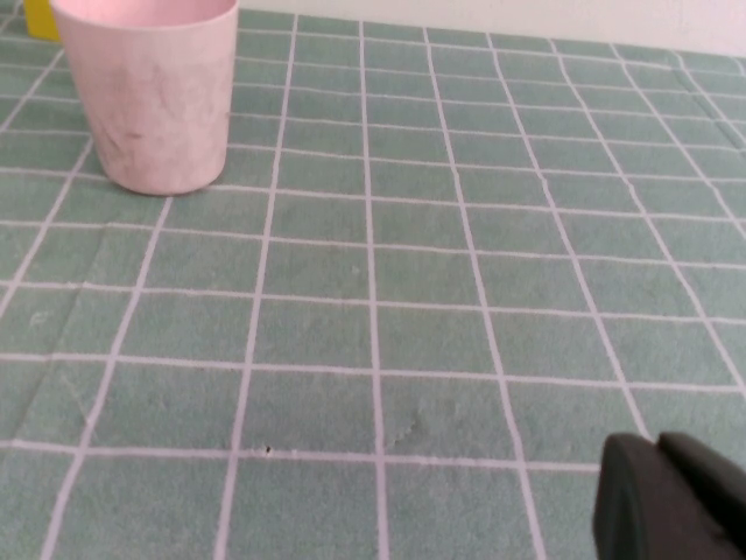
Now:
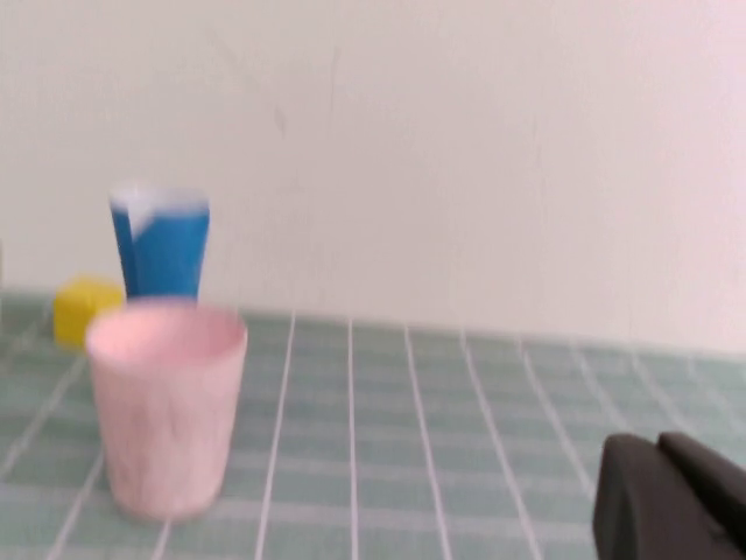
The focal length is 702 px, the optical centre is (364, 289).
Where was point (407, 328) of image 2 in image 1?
[425, 28]
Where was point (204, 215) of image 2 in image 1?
out of view
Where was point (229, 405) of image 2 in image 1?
[224, 73]
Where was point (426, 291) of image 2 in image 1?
out of view
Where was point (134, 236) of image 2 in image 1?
out of view
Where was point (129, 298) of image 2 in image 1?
out of view
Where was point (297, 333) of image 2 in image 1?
[302, 28]
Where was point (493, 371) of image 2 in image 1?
[522, 69]
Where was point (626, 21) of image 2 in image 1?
out of view
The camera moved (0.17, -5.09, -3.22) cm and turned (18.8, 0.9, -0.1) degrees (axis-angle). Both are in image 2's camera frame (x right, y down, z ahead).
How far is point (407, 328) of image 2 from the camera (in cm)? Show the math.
In image 1: (425, 28)
Lens distortion: small
With the camera's turn undone = (425, 28) rotated by (-18.8, -0.9, 0.1) degrees = (411, 270)
Shift in y = 270 - 328 = -58 px
Pixels from centre = 270 - 289 = -19 px
Depth = (focal length * move down - pixels from centre * move ahead) / shift = (702 * (-5.09) - (-19) * (-3.22)) / (-58) = (-3573.18 - 61.18) / (-58) = -3634.36 / (-58) = 62.7 cm
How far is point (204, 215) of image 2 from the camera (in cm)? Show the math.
In image 1: out of view, so can't triangulate
Depth by eye ≈ 43.6 cm
